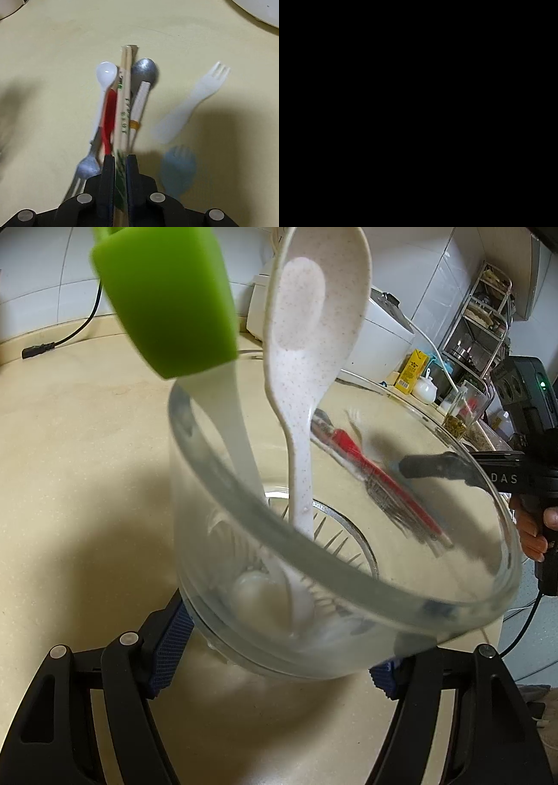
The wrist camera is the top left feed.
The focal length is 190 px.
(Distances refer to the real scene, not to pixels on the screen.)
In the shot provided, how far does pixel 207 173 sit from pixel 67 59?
21.3 centimetres

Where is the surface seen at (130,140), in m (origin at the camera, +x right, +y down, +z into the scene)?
(-0.007, 0.023, 0.160)

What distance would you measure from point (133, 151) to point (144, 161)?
0.013m

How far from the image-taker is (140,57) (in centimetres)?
21.9

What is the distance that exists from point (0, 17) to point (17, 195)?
50.3 cm

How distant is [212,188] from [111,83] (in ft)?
0.434

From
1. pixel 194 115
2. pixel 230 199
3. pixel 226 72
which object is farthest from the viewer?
pixel 226 72

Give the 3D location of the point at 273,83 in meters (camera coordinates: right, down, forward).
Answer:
(0.152, -0.033, 0.176)

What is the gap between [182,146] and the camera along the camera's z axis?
15.5cm

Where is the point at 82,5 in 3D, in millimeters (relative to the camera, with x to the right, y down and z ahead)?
(-109, -215, 328)

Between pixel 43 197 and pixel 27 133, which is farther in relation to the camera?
pixel 27 133

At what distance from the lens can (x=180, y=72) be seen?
7.77 inches

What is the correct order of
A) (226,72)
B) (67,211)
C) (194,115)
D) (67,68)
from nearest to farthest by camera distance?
(67,211), (194,115), (226,72), (67,68)

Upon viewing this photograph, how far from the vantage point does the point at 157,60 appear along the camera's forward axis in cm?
21.2

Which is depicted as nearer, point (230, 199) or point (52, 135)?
point (230, 199)

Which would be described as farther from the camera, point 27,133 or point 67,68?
point 67,68

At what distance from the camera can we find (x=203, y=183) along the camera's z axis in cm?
13.6

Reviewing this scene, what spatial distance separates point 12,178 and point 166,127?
159 mm

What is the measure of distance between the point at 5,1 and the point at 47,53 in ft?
1.042

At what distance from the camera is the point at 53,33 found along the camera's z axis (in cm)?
28.5

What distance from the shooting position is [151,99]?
0.603 ft

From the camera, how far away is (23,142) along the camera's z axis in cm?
17.5

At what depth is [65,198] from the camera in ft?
0.462
